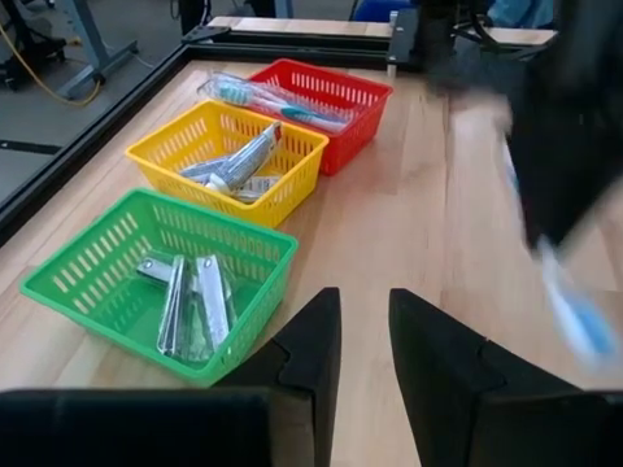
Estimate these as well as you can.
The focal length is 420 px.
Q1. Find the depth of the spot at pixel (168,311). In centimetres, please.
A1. 29.7 cm

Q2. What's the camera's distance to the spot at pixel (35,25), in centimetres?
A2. 263.9 cm

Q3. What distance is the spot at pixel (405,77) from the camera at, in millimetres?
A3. 573 mm

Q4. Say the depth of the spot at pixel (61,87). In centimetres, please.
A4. 252.1 cm

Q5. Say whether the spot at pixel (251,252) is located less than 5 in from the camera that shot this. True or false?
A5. False

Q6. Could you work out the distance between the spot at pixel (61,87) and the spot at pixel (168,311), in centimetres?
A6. 276.7 cm

